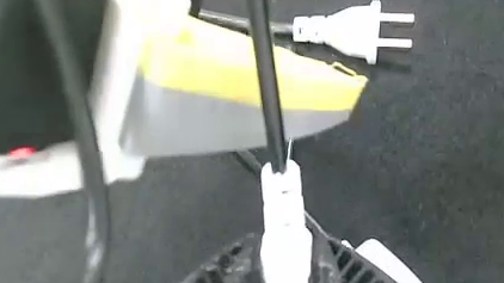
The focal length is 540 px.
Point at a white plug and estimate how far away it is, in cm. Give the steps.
Location: (349, 31)
Endpoints: (349, 7), (359, 57)
Apparent span = √((359 - 349)² + (57 - 7)²) = 51 px
Actual span ≈ 2.2 cm
Distance = focal length × actual span / apparent span = 540 × 2.2 / 51 = 23.3 cm
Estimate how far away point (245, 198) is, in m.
0.227
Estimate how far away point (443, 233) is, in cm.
22.2
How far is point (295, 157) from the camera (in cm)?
23.1
